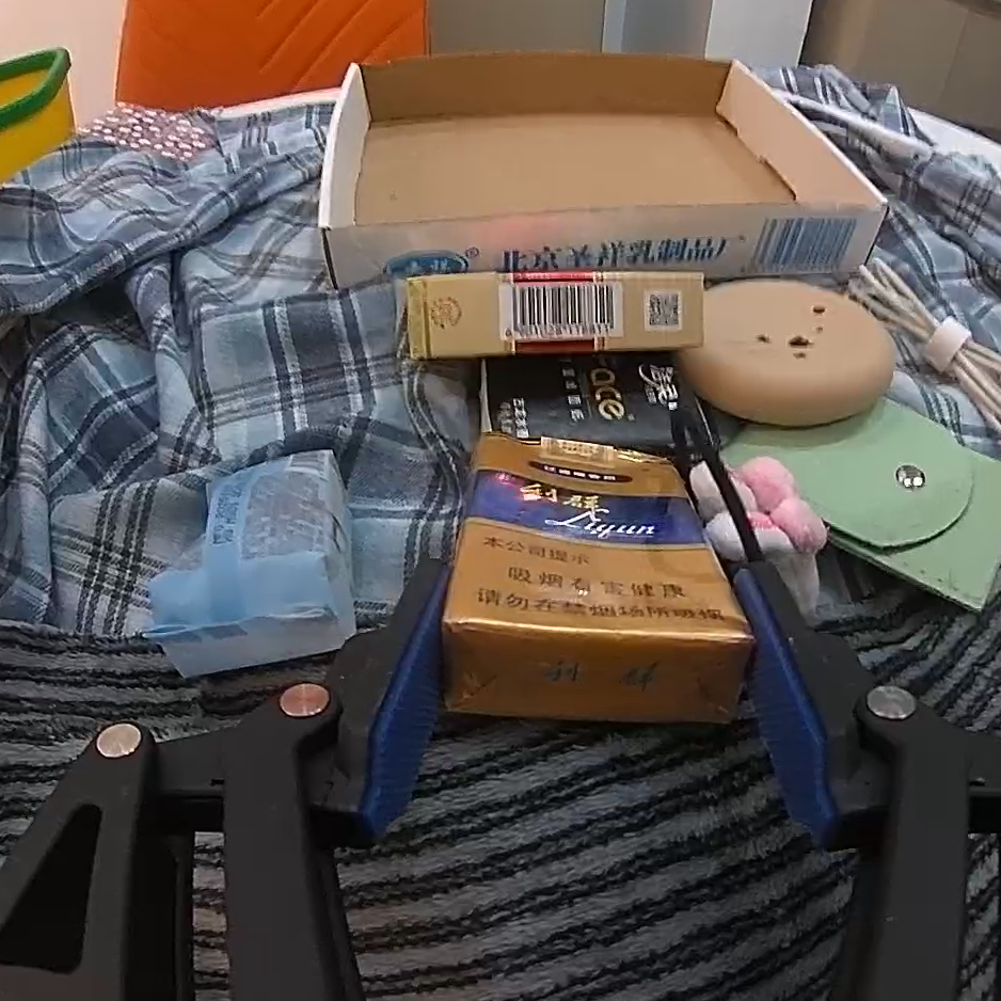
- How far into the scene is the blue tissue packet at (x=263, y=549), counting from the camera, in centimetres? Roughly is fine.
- 12 centimetres
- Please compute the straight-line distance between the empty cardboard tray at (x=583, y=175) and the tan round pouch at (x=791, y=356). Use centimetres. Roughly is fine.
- 17 centimetres
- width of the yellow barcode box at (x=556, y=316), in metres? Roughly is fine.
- 0.02 metres
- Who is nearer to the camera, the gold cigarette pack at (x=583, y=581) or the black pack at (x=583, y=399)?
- the gold cigarette pack
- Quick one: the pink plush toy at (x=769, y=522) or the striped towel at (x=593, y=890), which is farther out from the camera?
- the pink plush toy
